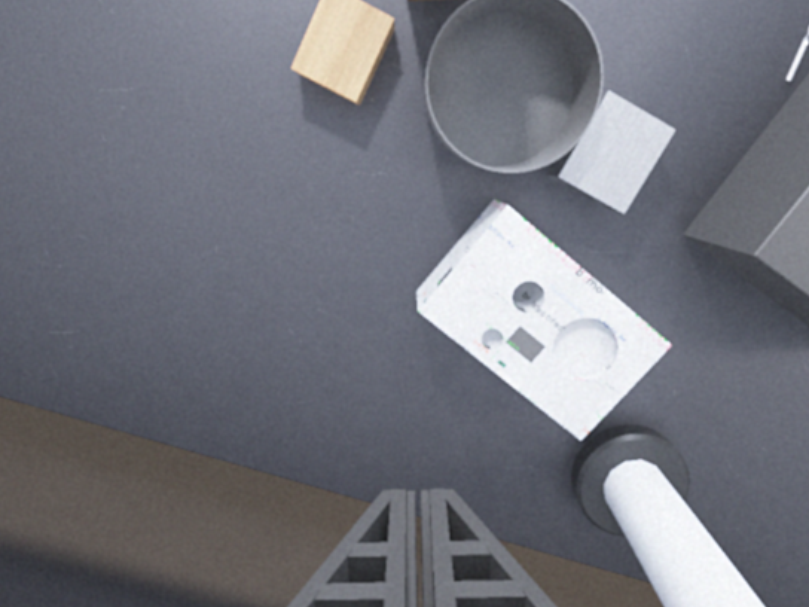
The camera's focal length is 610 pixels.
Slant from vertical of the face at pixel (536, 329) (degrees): 90
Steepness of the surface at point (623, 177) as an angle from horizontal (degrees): 0
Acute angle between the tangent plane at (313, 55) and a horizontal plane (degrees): 0
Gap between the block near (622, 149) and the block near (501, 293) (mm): 37
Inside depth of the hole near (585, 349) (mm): 8
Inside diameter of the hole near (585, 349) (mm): 45
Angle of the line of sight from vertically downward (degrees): 14
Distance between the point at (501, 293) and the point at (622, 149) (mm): 124
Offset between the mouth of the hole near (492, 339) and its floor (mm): 9
